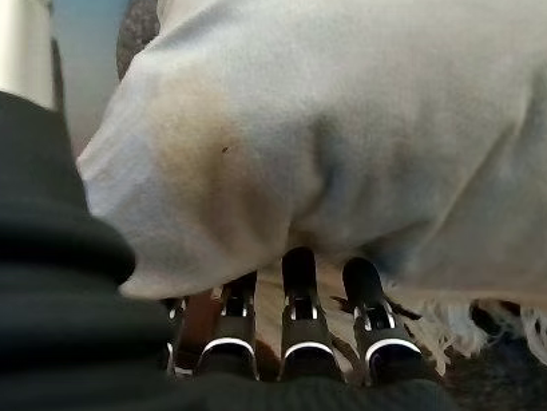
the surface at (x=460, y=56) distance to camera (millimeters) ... 110
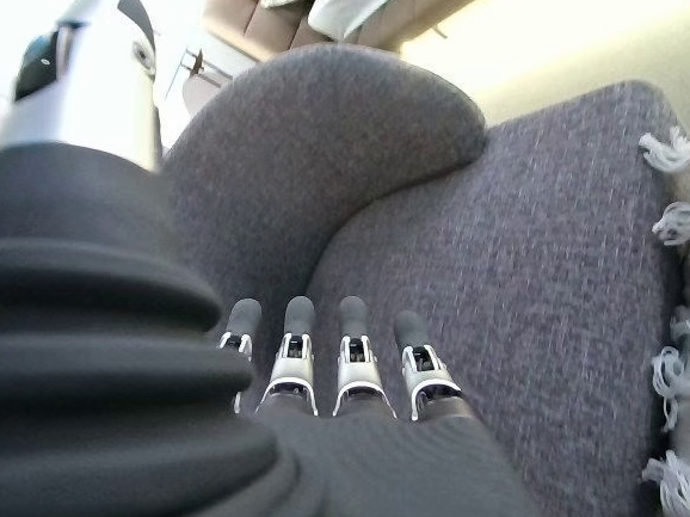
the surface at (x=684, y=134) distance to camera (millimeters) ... 401
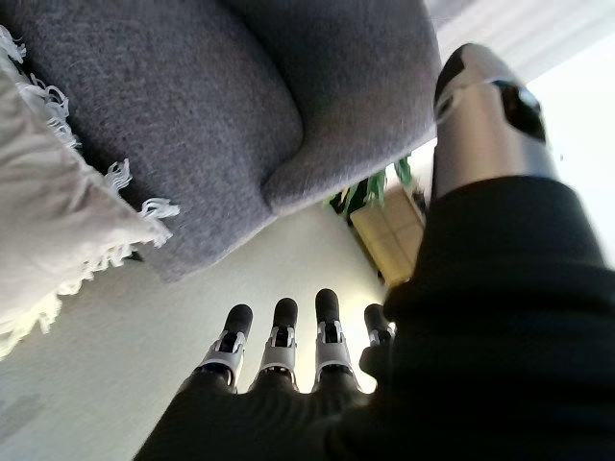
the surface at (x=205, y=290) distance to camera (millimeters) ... 896
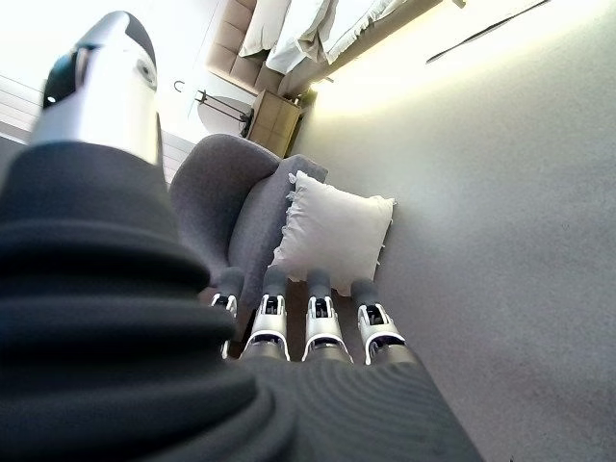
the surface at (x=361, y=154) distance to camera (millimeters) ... 1575
